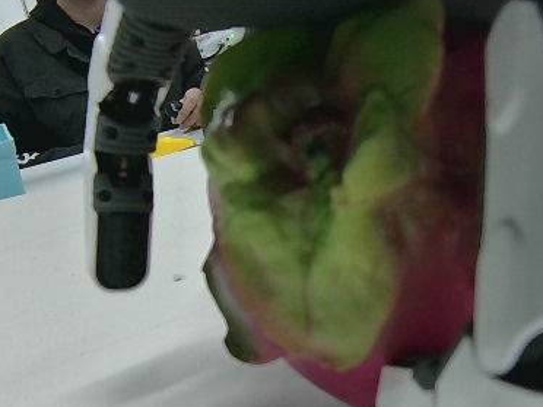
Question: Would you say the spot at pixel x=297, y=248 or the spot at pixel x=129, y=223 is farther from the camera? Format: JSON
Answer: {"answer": "spot at pixel x=129, y=223"}

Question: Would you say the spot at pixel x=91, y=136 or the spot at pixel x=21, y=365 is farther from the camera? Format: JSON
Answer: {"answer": "spot at pixel x=21, y=365"}

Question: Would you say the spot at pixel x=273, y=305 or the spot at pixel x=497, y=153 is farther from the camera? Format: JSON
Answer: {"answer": "spot at pixel x=273, y=305"}

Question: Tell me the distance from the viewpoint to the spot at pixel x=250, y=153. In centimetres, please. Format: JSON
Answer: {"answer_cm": 12.6}

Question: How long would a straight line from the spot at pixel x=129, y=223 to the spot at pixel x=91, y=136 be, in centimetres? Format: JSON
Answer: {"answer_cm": 2.5}

